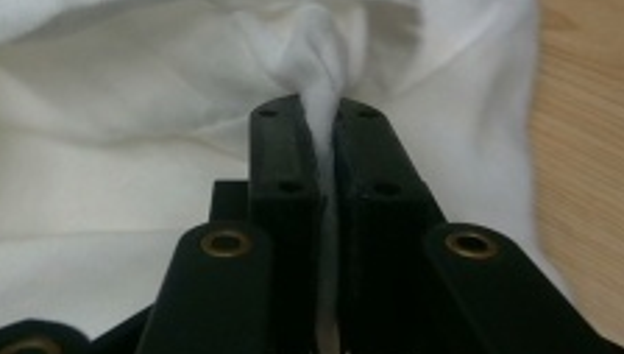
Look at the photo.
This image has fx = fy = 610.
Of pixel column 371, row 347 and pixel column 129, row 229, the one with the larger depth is pixel column 129, row 229.
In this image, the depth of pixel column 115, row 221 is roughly 15.5 cm.
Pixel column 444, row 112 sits 17.5 cm from the camera.
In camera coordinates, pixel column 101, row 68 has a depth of 16.2 cm.
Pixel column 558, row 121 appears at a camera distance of 19.5 cm.
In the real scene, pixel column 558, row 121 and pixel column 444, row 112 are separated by 4.4 cm, point to point.
